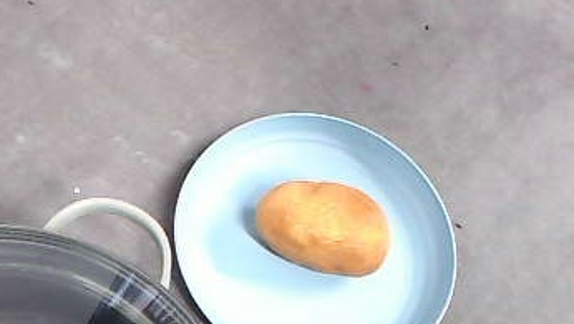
Prompt: Suppose a gap were cut just big enough for the potato to drop through. Could the plate at (307, 321) be dropped through it?
Response: no

Prompt: Would you advise leaving a bigger empty area for the plate at (307, 321) than for the potato on a desk?
Response: yes

